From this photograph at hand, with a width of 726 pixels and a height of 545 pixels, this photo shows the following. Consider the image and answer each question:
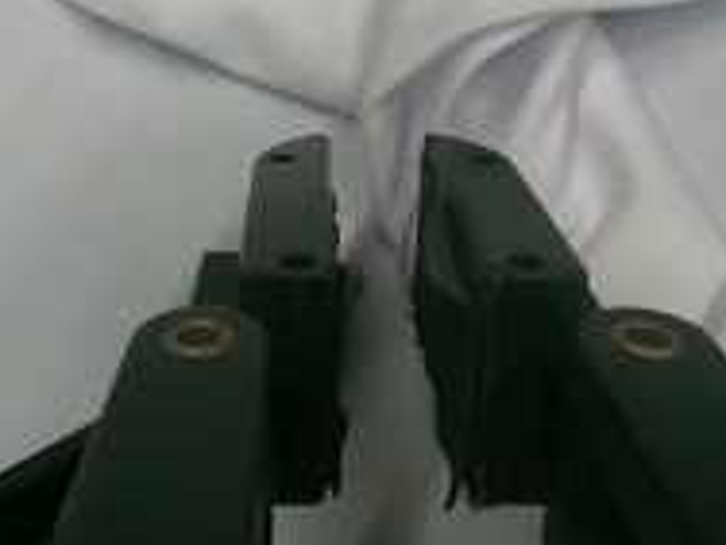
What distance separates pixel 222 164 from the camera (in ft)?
0.350

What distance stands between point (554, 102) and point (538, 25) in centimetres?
1.1

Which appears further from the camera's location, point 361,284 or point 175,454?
point 361,284

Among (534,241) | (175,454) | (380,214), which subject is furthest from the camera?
(380,214)

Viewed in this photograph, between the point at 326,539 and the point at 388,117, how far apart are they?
5.2 cm

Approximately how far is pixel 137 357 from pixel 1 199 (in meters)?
0.055

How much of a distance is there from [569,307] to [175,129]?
0.193ft

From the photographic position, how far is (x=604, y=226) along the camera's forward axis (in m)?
0.106

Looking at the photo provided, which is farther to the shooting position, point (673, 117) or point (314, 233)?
point (673, 117)

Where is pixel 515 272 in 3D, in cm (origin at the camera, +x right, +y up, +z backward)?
(1.4, 0.0, -7.6)

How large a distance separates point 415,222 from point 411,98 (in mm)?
18

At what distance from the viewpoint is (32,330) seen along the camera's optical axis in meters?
0.104

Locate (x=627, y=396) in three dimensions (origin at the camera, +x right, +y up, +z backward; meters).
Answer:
(0.020, -0.010, -0.067)

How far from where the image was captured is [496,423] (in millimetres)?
80

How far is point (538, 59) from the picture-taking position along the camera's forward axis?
0.364ft

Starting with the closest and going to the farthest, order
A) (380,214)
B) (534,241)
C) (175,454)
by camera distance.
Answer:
(175,454), (534,241), (380,214)

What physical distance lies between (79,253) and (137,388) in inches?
1.92

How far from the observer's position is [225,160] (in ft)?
0.351

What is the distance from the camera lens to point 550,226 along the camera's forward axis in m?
0.084

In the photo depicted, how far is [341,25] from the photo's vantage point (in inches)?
4.47

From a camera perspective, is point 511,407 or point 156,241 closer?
point 511,407

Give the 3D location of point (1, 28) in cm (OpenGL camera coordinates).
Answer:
(-5.5, 3.7, -12.2)

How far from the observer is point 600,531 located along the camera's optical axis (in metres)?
0.071
